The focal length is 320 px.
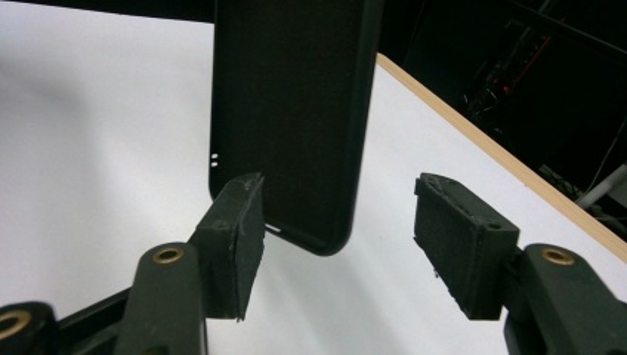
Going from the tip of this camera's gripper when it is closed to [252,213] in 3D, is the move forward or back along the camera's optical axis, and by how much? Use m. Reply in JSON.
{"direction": "back", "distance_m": 0.029}

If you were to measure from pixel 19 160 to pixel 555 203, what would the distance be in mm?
540

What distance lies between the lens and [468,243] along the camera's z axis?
7.5 centimetres

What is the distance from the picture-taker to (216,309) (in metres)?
0.073

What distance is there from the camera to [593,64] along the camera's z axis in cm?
134.6

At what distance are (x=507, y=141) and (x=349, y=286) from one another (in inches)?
74.22

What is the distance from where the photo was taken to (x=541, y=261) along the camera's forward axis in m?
0.063

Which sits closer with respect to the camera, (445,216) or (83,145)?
(445,216)

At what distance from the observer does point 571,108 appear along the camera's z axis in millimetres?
1394

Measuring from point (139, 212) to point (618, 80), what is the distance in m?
1.725

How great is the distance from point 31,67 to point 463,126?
1.741 feet

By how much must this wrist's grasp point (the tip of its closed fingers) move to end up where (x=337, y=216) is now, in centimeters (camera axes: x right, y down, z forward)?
(0.1, 0.7, 1.8)

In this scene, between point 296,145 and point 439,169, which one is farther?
point 439,169

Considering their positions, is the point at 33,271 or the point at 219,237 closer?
the point at 219,237

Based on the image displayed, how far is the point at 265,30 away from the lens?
0.415ft

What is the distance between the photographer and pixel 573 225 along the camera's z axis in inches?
13.30

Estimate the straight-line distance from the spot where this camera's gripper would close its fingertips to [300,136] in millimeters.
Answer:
32

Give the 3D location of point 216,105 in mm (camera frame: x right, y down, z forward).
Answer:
(-43, -33, 145)

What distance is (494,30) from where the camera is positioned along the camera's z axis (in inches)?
52.72

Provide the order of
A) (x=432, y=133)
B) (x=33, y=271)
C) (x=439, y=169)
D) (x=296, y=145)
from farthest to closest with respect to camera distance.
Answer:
(x=432, y=133), (x=439, y=169), (x=33, y=271), (x=296, y=145)

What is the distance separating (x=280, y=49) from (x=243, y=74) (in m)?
0.021

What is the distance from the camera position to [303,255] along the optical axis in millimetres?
220

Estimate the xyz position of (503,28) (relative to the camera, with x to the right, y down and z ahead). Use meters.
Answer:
(0.795, -0.619, 1.321)

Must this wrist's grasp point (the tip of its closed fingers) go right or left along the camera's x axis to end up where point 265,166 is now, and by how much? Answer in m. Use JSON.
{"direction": "left", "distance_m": 0.030}

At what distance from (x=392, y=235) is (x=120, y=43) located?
35.6cm

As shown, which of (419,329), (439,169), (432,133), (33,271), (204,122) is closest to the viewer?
(33,271)

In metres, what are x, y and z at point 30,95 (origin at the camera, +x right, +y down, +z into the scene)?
(-0.230, -0.067, 0.260)
